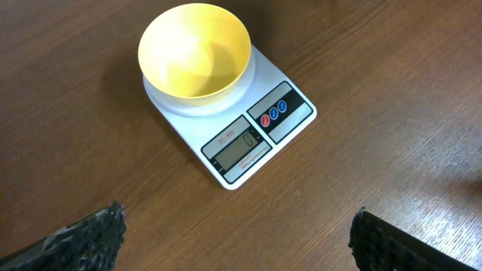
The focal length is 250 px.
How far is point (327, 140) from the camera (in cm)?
31.5
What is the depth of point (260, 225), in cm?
28.1
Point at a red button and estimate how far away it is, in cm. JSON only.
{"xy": [265, 117], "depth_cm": 30.2}
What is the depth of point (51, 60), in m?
0.354
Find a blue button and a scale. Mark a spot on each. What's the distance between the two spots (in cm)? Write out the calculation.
Blue button: at (282, 104), depth ≈ 30.9 cm
Scale: at (235, 131), depth ≈ 29.5 cm
Difference in the image plane ≈ 6.8 cm
Depth difference = 30.9 - 29.5 = 1.4 cm
Straight-line distance = sqrt(difference in the image plane^2 + depth difference^2) = sqrt(6.8^2 + 1.4^2) = 6.9 cm
